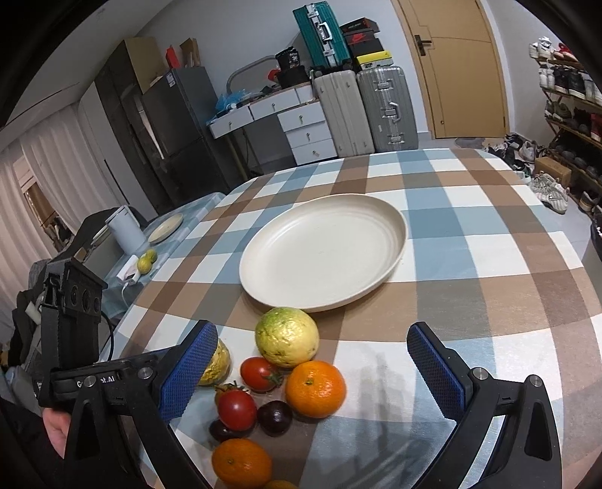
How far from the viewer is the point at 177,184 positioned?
2.290m

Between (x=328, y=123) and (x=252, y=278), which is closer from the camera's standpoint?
(x=252, y=278)

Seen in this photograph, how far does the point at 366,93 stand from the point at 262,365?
6.026ft

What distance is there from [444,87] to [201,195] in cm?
286.6

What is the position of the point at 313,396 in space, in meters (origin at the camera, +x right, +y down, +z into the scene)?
(0.001, 0.086, 0.128)

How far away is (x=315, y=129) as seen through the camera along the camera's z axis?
165.4cm

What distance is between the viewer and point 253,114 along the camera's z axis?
160.9 cm

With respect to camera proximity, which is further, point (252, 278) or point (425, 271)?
point (252, 278)

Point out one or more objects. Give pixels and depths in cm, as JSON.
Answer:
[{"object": "orange", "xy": [315, 389], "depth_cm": 13.0}, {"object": "paler green-yellow fruit", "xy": [286, 336], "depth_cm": 15.7}, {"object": "plate", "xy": [323, 256], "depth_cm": 27.4}]

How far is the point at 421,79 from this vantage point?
5.089 feet

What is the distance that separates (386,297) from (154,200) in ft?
11.271

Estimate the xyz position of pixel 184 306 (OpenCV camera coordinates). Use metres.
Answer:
(-0.183, 0.066, 0.291)

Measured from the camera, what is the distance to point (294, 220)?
0.344 metres

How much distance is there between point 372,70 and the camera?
1209mm

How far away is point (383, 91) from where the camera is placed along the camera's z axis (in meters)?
1.307

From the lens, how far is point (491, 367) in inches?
4.73

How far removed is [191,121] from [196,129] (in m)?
0.093

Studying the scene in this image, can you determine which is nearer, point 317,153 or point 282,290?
point 282,290
